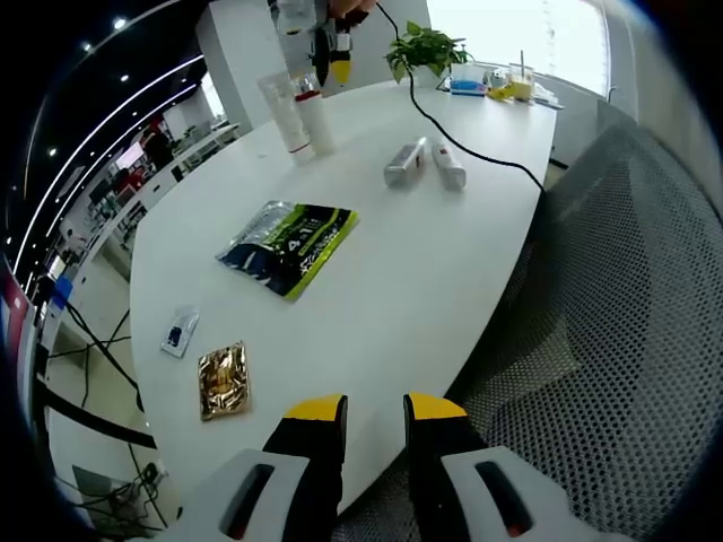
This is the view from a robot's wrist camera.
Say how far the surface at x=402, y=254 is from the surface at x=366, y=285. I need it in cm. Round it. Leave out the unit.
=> 4
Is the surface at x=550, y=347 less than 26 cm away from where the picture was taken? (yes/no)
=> yes
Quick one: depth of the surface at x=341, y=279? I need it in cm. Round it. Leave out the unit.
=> 20
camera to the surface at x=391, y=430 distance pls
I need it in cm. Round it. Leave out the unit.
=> 13
